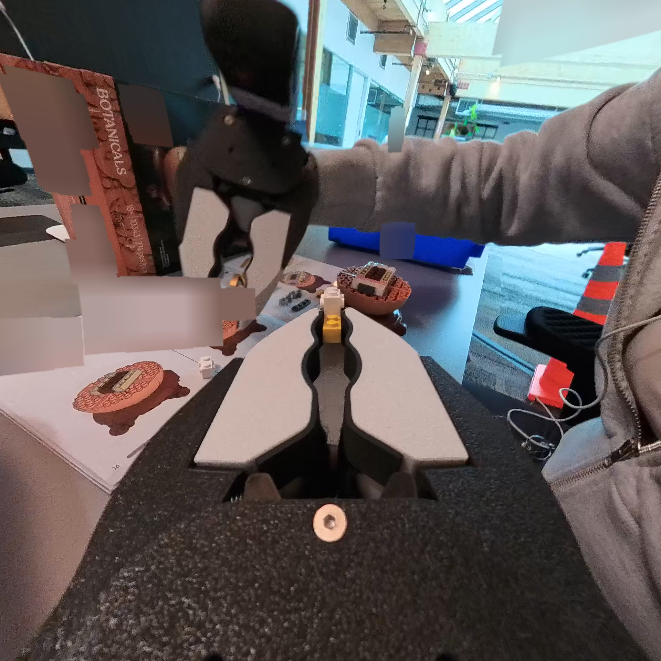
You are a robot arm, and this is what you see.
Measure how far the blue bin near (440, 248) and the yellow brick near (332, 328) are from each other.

They're about 45.8 centimetres apart.

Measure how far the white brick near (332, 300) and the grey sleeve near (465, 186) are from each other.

They're about 25.6 centimetres apart.

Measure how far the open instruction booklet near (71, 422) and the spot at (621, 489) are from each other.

They're about 36.9 centimetres apart.

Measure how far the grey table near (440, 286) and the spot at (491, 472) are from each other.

They're about 44.1 centimetres apart.

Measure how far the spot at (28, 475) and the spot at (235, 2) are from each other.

They're about 24.8 centimetres apart.

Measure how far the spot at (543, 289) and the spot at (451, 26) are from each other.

They're about 532.4 centimetres apart.

